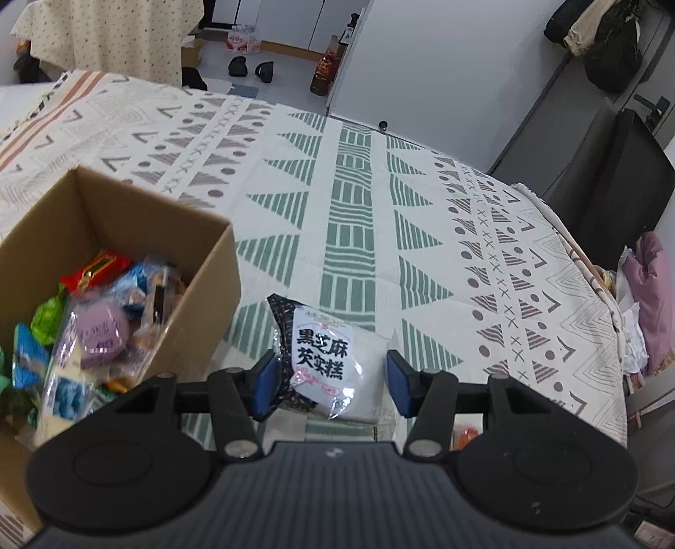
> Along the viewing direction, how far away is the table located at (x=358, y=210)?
38.5 centimeters from the camera.
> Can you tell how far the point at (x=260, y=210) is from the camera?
The point at (x=260, y=210) sits about 33.5 centimeters away.
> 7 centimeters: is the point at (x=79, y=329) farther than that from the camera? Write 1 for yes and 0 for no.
1
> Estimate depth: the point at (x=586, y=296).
Roughly 39.7 centimeters.
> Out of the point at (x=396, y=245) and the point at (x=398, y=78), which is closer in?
The closer one is the point at (x=396, y=245).
